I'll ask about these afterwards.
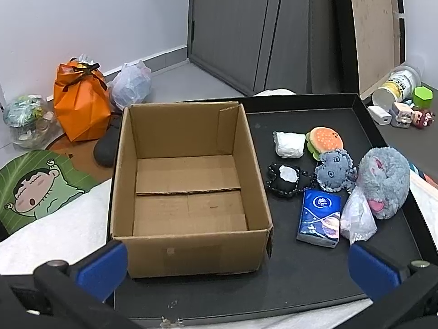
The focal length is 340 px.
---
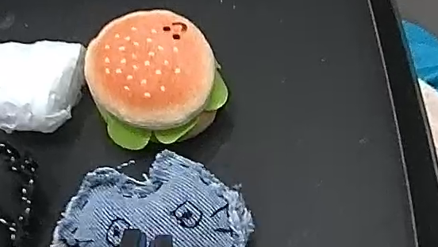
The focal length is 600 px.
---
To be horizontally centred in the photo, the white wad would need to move right.
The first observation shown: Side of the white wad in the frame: right.
